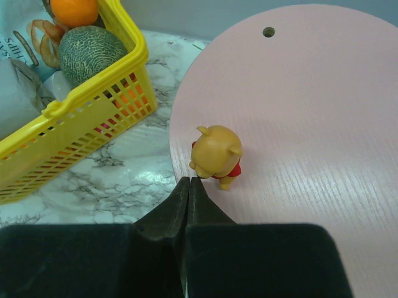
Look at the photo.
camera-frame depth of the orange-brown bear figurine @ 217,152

11.0 centimetres

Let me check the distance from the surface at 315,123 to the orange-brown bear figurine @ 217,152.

8.1 centimetres

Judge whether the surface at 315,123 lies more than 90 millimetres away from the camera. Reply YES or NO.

YES

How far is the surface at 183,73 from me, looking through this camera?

56.8 centimetres

